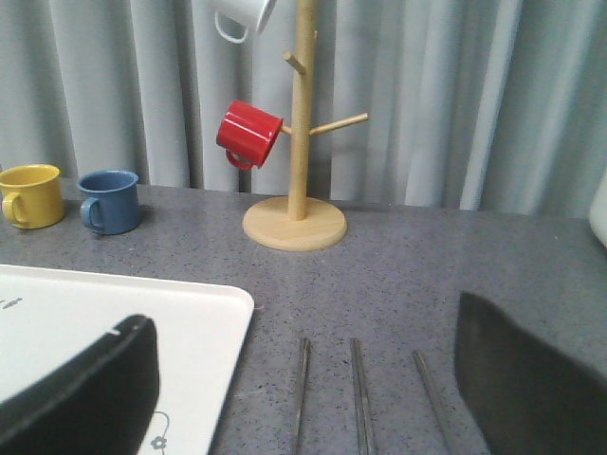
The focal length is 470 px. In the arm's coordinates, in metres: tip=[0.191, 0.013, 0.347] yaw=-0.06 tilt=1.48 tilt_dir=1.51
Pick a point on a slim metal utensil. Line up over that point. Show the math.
Slim metal utensil: at (304, 345)
Spot straight below the gripper: below the picture
Error right in the picture ≈ -0.006 m
Error up in the picture ≈ 0.265 m
Picture right, in the arm's axes = (cos(yaw), sin(yaw)) = (cos(-0.06), sin(-0.06)) = (0.998, -0.060)
Picture up, in the arm's axes = (-sin(yaw), cos(yaw)) = (0.060, 0.998)
Move = error right × picture right + error up × picture up = -0.006 × (0.998, -0.060) + 0.265 × (0.060, 0.998) = (0.010, 0.265) m
Target = tip + move = (0.191, 0.013) + (0.010, 0.265) = (0.201, 0.278) m
Distance to move = √(0.010² + 0.265²) = 0.265 m
Lined up before the move (within 0.02 m)? 0.265 ≥ 0.02, so no
